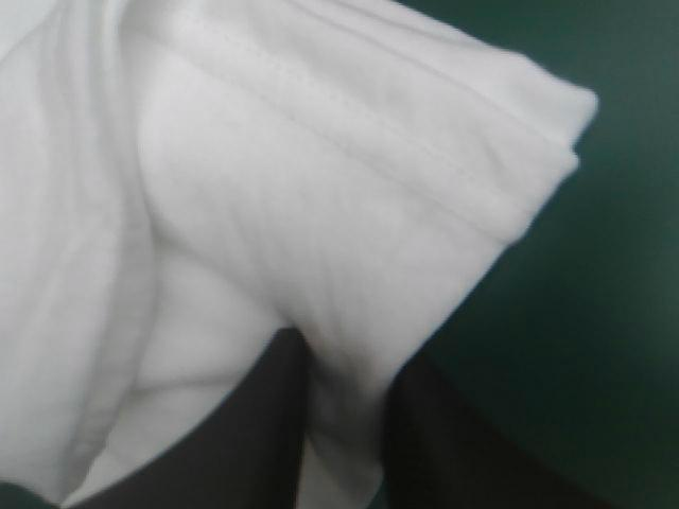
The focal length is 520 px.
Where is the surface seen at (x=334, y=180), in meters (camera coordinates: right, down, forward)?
(-0.001, -0.011, 0.116)

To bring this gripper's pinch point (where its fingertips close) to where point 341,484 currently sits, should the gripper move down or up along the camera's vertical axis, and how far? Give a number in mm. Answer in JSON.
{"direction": "down", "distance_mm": 29}

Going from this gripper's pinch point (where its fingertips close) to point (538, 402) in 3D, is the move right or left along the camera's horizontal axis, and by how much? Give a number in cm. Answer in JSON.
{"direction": "right", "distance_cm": 4.1}

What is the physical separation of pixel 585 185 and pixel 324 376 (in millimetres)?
70

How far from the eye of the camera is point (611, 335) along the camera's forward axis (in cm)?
10.6

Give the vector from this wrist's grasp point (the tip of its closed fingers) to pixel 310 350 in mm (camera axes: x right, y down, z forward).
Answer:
(-8, -4, 2)

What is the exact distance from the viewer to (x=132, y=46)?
0.418 feet

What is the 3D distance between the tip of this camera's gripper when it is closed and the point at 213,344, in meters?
0.034

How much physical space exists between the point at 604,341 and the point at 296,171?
74 millimetres

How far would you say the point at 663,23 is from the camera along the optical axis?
100mm

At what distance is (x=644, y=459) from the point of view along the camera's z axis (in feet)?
0.346

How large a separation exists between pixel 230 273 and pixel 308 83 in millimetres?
49

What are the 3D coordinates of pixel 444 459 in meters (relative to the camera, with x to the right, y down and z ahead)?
(0.014, 0.031, 0.071)

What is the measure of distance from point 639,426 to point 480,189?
0.057 metres

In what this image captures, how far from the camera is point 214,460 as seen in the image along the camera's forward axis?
6.9 cm

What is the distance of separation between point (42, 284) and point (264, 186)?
0.060m

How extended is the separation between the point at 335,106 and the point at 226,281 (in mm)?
51

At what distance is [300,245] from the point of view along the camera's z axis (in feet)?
0.389

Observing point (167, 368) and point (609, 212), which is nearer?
point (609, 212)

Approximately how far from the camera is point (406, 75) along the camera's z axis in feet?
0.368

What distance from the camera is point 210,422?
80 millimetres

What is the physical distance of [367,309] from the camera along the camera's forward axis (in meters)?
0.113

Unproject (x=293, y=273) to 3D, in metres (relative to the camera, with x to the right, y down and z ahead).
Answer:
(-0.010, 0.010, 0.121)
